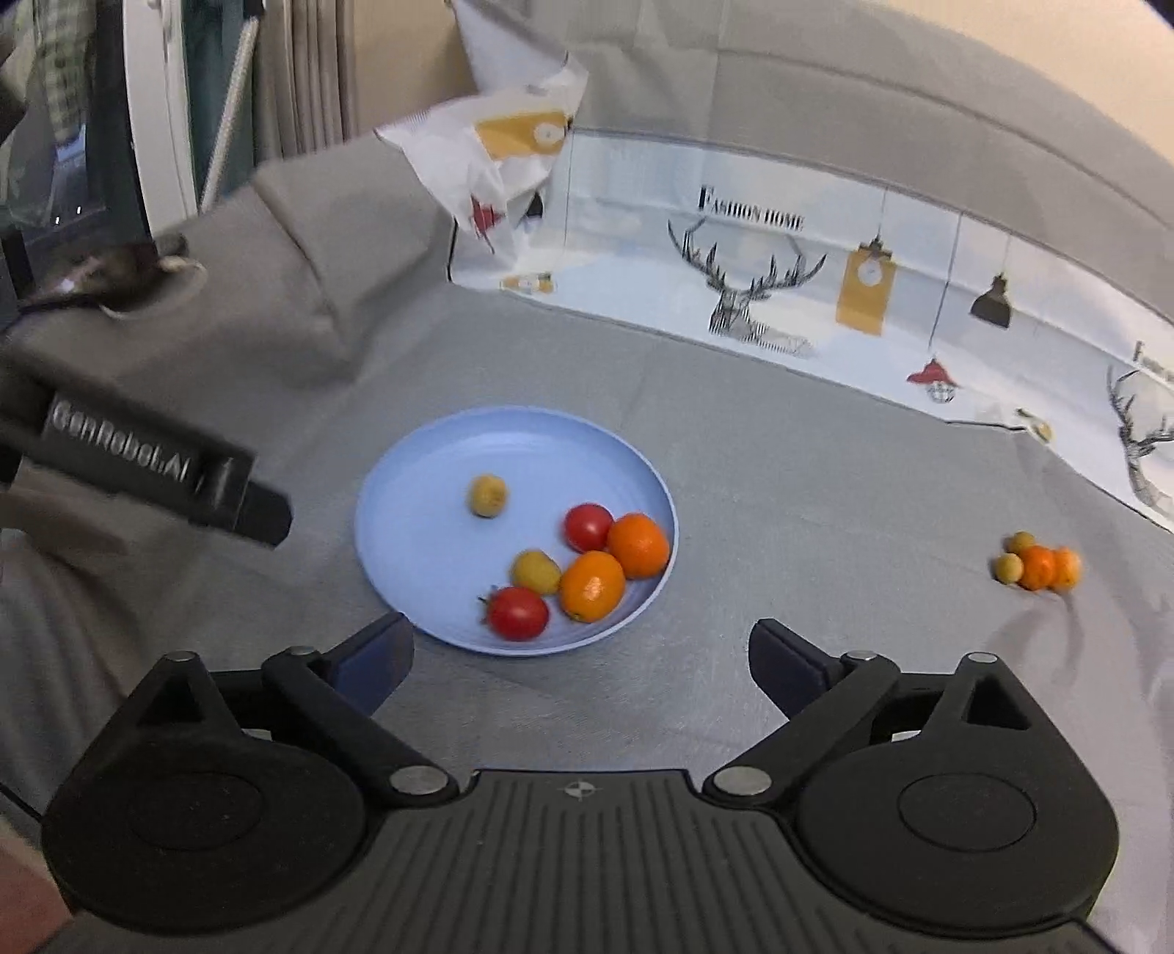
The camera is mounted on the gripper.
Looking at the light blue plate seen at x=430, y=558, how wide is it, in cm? Best guess: 19.2 cm.
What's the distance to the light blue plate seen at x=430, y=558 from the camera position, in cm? The light blue plate seen at x=430, y=558 sits about 31.8 cm away.
